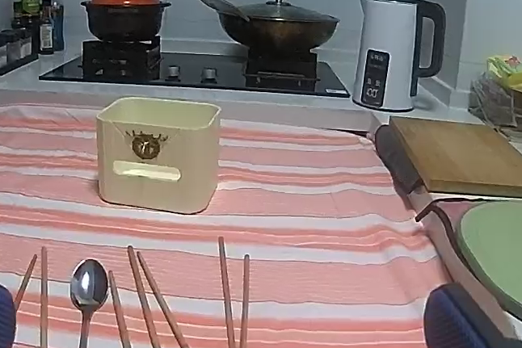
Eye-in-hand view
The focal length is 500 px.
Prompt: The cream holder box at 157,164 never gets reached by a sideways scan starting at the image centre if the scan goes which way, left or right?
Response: Right.

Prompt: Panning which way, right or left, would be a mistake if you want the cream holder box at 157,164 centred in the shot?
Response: Right.

